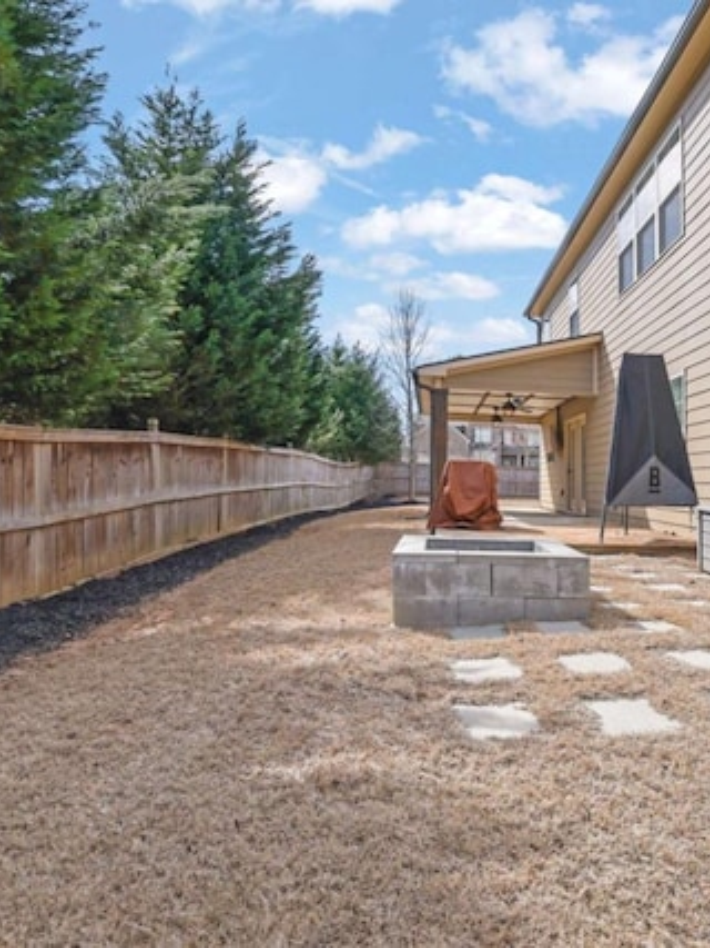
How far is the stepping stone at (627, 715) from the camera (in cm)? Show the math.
Endpoints: (599, 727), (679, 724)
Actual size ≈ 29.6 cm
Apparent size = √((679 - 599)² + (727 - 724)²) = 80 px
Focal length ≈ 680 px
Distance = focal length × actual size / apparent size = 680 × 29.6 / 80 = 251.6 cm
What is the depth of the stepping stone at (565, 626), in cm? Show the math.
Endpoints: (534, 627), (589, 626)
Actual size ≈ 32.2 cm
Apparent size = √((589 - 534)² + (627 - 626)²) = 55 px
Distance = focal length × actual size / apparent size = 680 × 32.2 / 55 = 398.1 cm
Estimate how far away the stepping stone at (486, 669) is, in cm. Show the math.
Endpoints: (450, 673), (521, 668)
Actual size ≈ 32.3 cm
Apparent size = √((521 - 450)² + (673 - 668)²) = 71 px
Distance = focal length × actual size / apparent size = 680 × 32.3 / 71 = 309.4 cm
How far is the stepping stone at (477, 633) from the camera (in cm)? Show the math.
Endpoints: (448, 634), (505, 631)
Actual size ≈ 32.3 cm
Apparent size = √((505 - 448)² + (634 - 631)²) = 57 px
Distance = focal length × actual size / apparent size = 680 × 32.3 / 57 = 385.3 cm
